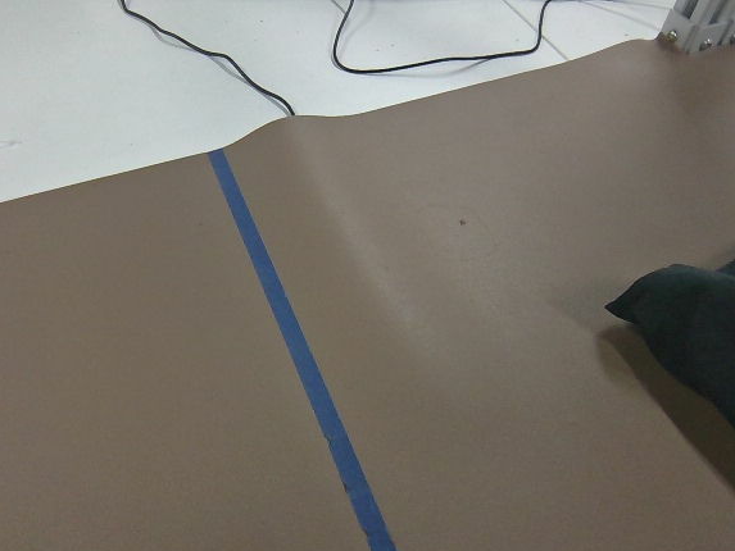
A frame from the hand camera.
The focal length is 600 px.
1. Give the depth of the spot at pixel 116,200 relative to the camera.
0.361 m.
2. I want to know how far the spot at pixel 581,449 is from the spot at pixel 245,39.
0.559 m.
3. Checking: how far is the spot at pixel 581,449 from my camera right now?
0.277 m.
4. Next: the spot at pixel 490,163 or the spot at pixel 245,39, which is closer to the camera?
The spot at pixel 490,163.
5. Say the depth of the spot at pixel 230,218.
0.356 m.
